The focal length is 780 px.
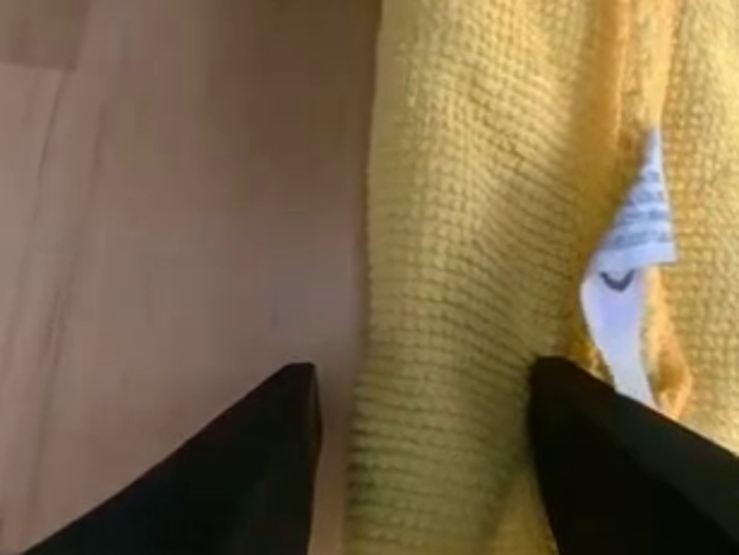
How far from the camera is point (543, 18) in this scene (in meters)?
0.107

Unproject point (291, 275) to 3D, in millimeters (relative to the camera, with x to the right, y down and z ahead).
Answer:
(-10, 0, 103)

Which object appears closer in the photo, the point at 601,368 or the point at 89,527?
the point at 89,527

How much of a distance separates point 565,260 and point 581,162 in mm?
14

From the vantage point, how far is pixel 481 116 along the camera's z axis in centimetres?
10.0

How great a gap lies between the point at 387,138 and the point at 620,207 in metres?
0.031

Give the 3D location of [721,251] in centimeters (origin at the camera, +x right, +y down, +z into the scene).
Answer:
(4.8, -0.4, 10.7)

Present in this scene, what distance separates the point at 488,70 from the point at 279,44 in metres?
0.030

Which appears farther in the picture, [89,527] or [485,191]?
[485,191]

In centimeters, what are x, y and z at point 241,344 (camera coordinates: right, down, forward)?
(-1.6, 0.9, 10.0)

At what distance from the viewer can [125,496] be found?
6.9cm

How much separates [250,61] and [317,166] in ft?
0.058

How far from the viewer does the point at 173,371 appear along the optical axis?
0.323 feet

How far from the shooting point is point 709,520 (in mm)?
65

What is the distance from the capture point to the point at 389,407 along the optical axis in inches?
3.71

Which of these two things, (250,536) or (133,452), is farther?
(133,452)

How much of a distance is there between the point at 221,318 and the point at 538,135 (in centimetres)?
4.8

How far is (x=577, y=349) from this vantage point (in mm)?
102

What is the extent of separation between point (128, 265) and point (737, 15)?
0.095 metres

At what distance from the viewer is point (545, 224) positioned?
0.102 meters

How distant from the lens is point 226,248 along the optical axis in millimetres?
102
